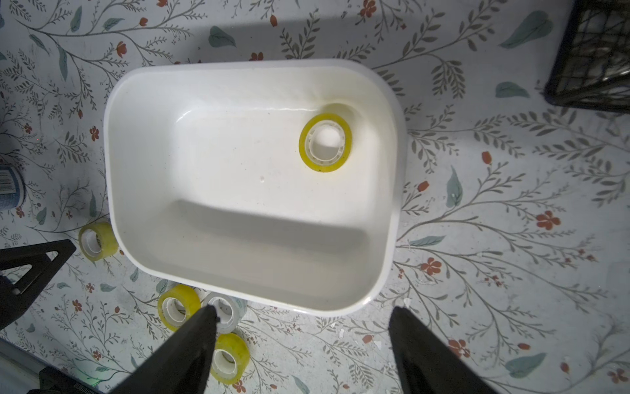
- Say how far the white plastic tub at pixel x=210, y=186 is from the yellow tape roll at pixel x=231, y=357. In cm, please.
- 18.7 centimetres
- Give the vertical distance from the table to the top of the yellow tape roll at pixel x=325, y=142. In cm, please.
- 2.0 centimetres
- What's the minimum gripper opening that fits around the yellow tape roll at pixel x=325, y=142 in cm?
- 4.4 centimetres
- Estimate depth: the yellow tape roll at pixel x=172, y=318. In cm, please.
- 27.1 centimetres
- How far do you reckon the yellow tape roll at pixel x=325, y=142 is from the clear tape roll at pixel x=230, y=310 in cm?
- 20.3 centimetres
